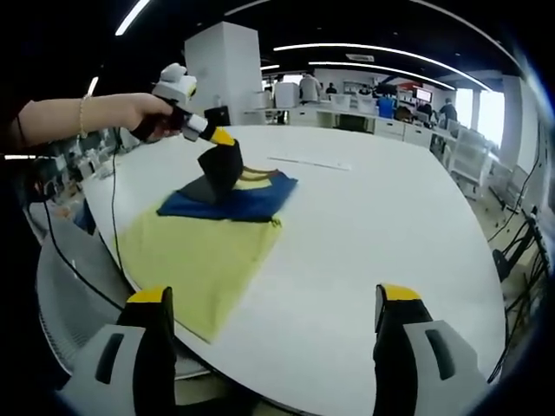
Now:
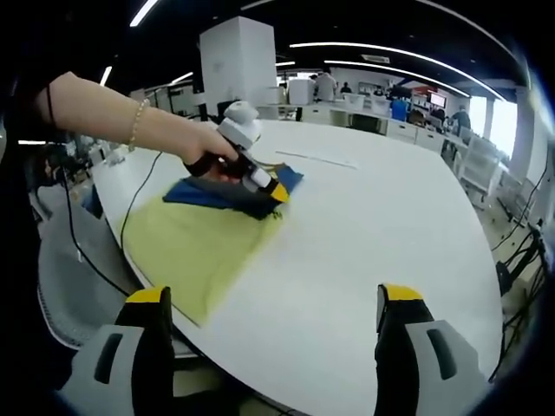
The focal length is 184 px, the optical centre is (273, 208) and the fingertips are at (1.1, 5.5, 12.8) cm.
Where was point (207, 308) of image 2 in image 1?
[215, 323]
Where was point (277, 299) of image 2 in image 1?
[284, 308]
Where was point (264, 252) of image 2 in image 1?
[267, 262]
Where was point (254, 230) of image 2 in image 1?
[254, 239]
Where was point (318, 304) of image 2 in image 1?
[324, 309]
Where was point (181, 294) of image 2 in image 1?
[188, 310]
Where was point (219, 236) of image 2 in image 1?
[220, 248]
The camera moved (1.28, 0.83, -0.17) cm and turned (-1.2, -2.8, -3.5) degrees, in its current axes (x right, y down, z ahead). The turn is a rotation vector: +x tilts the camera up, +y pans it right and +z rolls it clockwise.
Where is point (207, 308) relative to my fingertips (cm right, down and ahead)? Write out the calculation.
In image 1: (215, 323)
Lens distortion: too large to triangulate
Estimated depth ≈ 20.0 cm
Right of the camera ≈ -8.5 cm
Down from the camera ≈ 12.8 cm
From the fingertips = (right, down, depth) - fingertips = (-8.5, 12.8, 20.0) - (1.1, 5.5, 12.8) = (-9.6, 7.3, 7.2) cm
If I closed now, would that point be between the fingertips? no
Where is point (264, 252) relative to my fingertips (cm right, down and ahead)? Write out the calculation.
In image 1: (267, 262)
Lens distortion: small
Without the rotation = (267, 262) rotated by (1.2, 2.8, 3.5) degrees = (273, 258)
Shift in x = 273 - 264 = 9 px, too small to triangulate
Estimated depth ≈ 27.8 cm
Right of the camera ≈ -1.4 cm
Down from the camera ≈ 6.8 cm
From the fingertips = (right, down, depth) - fingertips = (-1.4, 6.8, 27.8) - (1.1, 5.5, 12.8) = (-2.5, 1.3, 15.0) cm
If I closed now, would that point be between the fingertips? no
